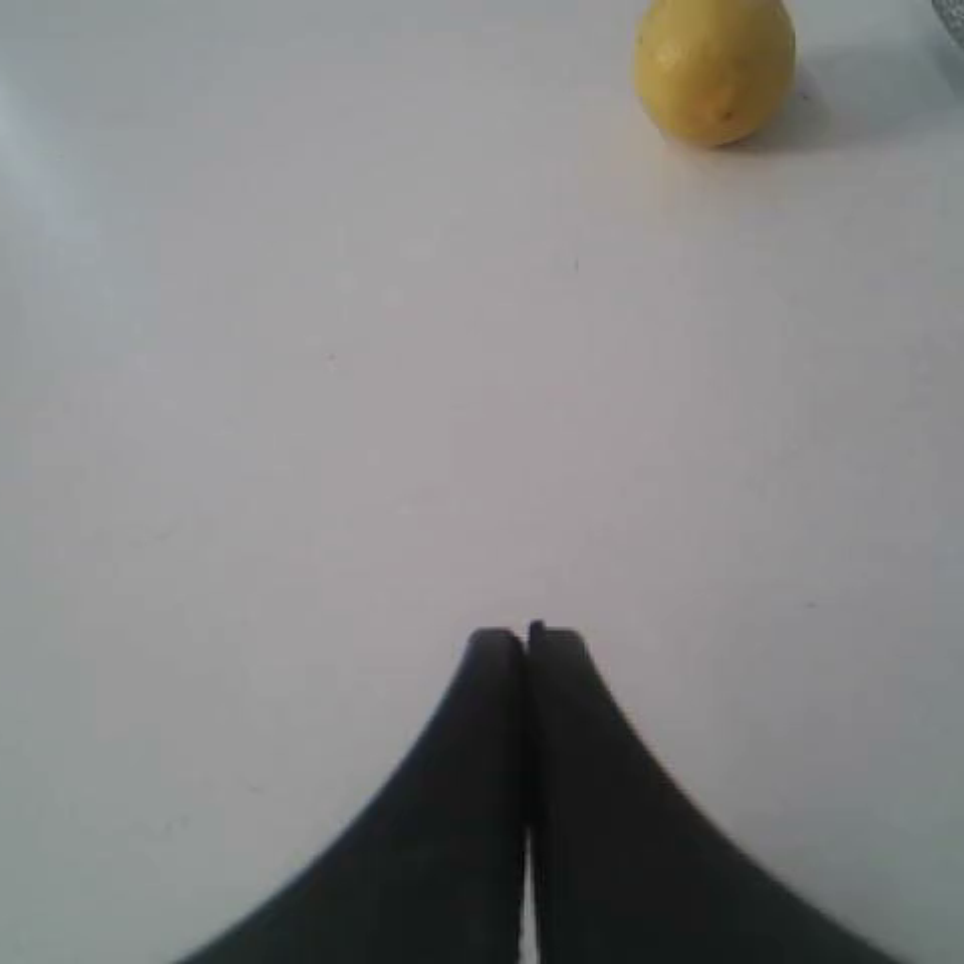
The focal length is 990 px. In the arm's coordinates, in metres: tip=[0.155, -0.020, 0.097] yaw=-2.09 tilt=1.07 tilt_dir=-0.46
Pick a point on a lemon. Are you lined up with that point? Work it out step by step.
Lemon: pixel (711, 59)
Going straight down, the gripper lands at: (573, 934)
Gap right in the image: about 0.058 m
Gap up in the image: about 0.247 m
Image right, in the arm's axes = (cos(yaw), sin(yaw)) = (cos(-2.09), sin(-2.09)) = (-0.496, -0.868)
Image up, in the arm's axes = (-sin(yaw), cos(yaw)) = (0.868, -0.496)
Move = gap right * image right + gap up * image up = 0.058 * (-0.496, -0.868) + 0.247 * (0.868, -0.496) = (0.186, -0.173) m
Goal = tip + move = (0.155, -0.020) + (0.186, -0.173) = (0.341, -0.193) m
Length of the move = sqrt(0.186^2 + (-0.173)^2) = 0.254 m
Lined up (within 0.02 m)? 0.254 >= 0.02, so no
